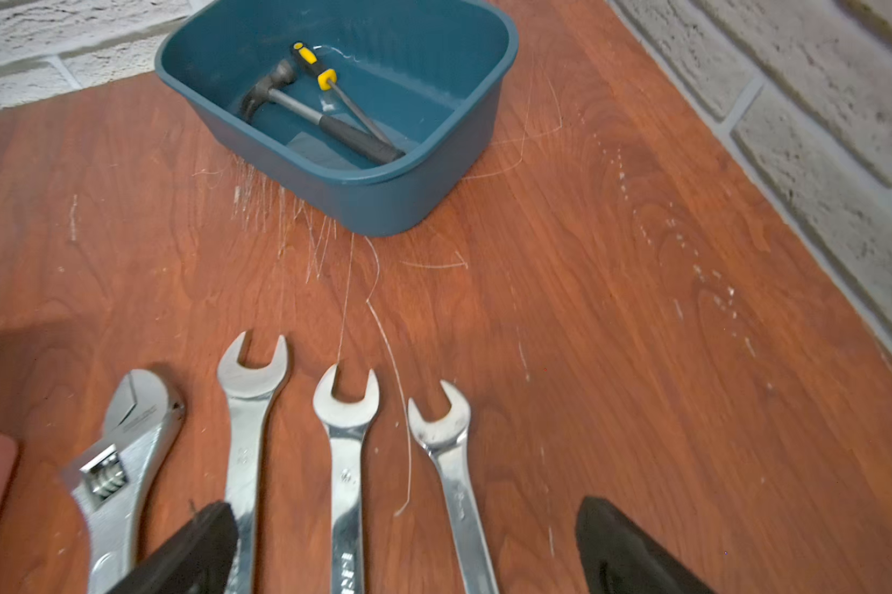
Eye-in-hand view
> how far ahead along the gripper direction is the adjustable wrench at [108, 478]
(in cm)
6.7 cm.
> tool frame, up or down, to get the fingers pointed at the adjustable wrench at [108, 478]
Down.
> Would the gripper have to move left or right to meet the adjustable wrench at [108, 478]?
Left.
